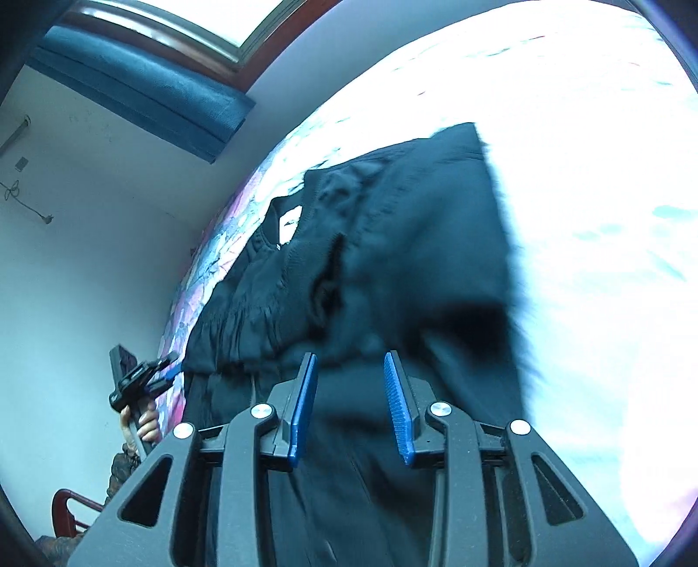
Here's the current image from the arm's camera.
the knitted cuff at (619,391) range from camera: No knitted cuff visible.
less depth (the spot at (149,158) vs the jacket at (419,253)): The jacket at (419,253).
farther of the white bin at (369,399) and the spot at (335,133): White bin not found.
